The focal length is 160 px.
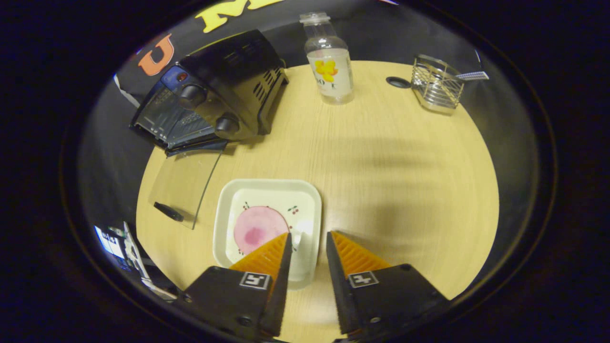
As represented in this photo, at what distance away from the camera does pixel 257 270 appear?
0.077 metres

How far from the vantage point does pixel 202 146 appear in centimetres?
24.4

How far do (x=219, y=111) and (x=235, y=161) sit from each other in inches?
4.05

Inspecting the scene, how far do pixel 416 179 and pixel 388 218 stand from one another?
65 millimetres

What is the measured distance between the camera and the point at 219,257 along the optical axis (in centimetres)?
16.3

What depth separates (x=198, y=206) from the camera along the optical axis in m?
0.225

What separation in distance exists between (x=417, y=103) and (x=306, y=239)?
11.86 inches

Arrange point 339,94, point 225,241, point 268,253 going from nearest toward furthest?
point 268,253 → point 225,241 → point 339,94

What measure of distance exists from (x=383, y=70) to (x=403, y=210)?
1.174 feet

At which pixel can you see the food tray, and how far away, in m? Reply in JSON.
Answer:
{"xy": [305, 200], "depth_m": 0.179}

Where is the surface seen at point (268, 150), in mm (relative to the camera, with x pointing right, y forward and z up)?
(-57, 227, 43)

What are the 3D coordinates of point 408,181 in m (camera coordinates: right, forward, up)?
(0.122, 0.154, -0.009)

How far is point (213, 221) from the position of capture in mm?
203

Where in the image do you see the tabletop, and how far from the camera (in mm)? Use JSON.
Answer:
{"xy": [381, 157], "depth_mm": 175}

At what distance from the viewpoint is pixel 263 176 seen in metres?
0.209

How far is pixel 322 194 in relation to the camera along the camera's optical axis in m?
0.177

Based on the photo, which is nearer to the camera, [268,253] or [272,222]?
[268,253]

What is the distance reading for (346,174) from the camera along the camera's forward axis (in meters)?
0.179

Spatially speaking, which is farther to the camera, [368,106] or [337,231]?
[368,106]
